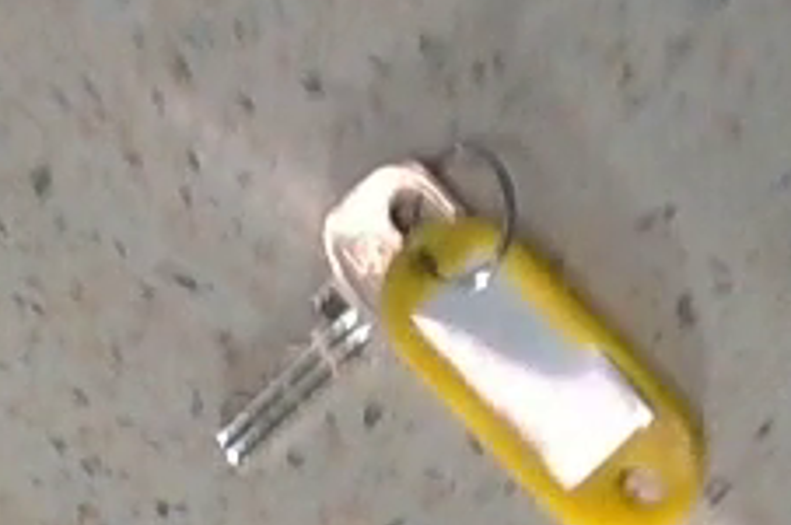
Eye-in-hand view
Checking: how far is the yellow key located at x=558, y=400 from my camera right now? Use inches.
6.8 inches.
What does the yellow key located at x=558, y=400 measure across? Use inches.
0.9 inches.
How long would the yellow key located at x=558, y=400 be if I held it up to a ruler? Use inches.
1.9 inches.
